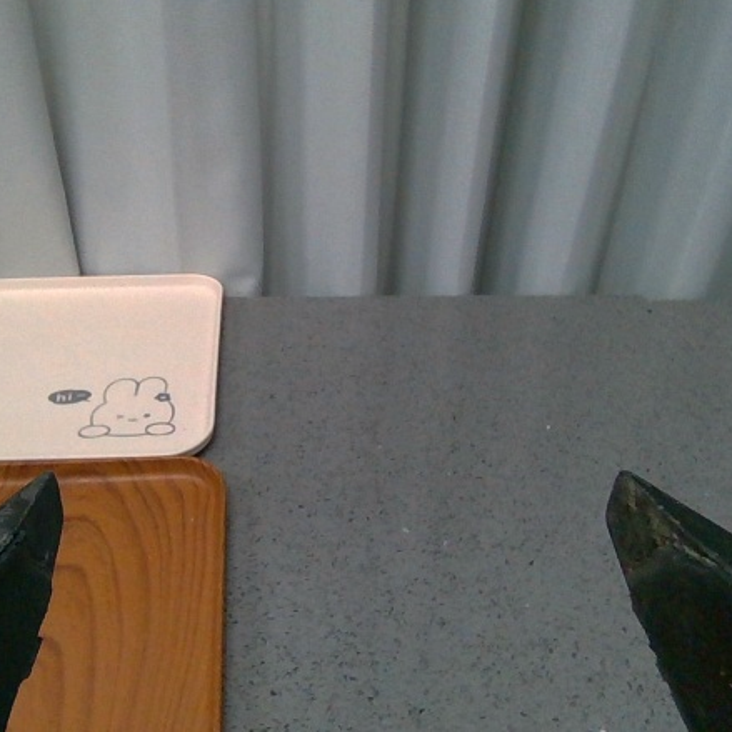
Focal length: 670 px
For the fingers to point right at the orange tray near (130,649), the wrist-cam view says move down.
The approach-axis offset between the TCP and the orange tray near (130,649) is 12.9 centimeters.
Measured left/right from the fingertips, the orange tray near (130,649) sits 7.6 centimeters left.
